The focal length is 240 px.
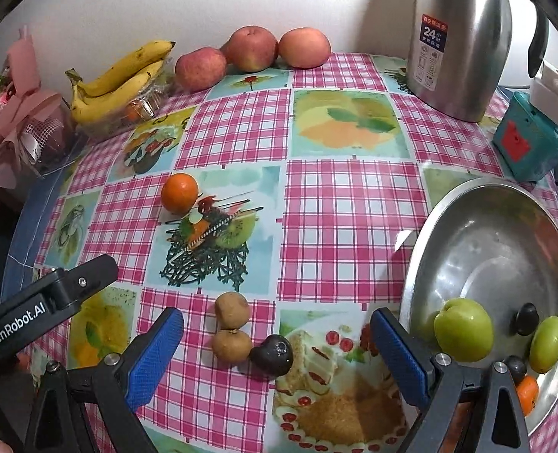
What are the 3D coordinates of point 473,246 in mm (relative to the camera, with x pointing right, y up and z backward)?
(164, -13, -149)

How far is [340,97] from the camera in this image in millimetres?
244

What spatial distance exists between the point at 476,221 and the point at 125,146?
432mm

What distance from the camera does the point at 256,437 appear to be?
0.386 feet

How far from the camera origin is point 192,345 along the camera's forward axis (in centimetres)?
15.7

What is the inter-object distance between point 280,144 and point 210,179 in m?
0.08

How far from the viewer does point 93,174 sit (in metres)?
0.28

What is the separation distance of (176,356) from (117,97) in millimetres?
361

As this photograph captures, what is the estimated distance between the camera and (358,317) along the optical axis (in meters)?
0.15

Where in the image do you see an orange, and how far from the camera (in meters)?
(179, 193), 0.187 meters

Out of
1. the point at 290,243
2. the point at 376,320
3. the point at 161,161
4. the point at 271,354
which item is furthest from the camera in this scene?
the point at 161,161

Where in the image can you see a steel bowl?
[488, 249]

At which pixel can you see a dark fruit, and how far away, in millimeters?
[273, 355], 129 millimeters

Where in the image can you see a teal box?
[527, 141]

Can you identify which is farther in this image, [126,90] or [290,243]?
[126,90]

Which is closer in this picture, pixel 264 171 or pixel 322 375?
pixel 322 375

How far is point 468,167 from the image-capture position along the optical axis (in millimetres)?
180

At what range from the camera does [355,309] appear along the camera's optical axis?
150 millimetres

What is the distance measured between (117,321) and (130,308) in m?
0.02

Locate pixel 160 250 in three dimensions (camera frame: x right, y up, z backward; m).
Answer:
(-0.110, -0.021, -0.198)

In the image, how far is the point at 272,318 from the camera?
157 millimetres

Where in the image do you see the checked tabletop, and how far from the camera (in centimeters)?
[353, 210], 18.2 centimeters

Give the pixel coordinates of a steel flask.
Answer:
(457, 45)
